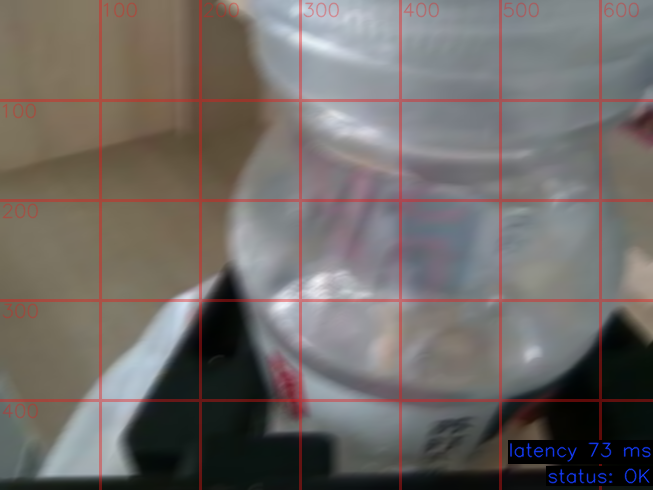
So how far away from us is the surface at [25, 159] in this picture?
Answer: 57.7 centimetres
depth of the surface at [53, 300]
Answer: 46.4 centimetres
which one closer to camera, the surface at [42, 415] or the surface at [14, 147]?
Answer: the surface at [42, 415]
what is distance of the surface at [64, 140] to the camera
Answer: 59.3 centimetres
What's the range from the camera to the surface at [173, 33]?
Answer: 59.1 centimetres
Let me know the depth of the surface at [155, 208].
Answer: 57.6 centimetres
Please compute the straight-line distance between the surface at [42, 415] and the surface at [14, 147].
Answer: 34.3 centimetres
